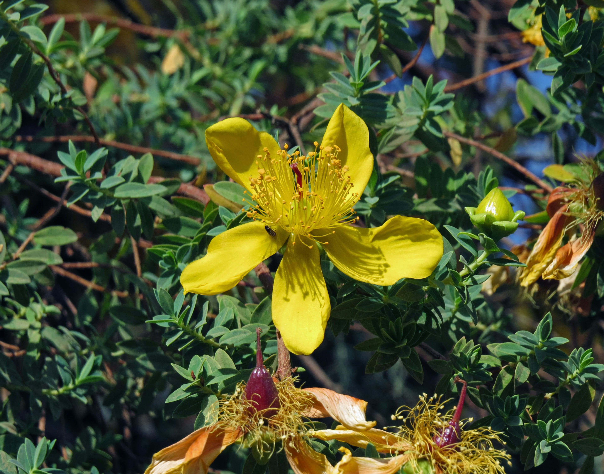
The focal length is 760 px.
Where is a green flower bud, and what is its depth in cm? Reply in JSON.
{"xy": [494, 215], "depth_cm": 16.7}
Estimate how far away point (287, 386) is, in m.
0.167
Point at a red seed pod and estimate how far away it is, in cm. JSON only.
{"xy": [262, 386], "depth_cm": 16.2}
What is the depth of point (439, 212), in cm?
20.9
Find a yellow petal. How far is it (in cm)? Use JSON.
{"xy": [385, 250], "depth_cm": 18.2}
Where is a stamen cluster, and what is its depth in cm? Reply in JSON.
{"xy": [303, 191], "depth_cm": 19.0}
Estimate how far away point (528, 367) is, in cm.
17.7
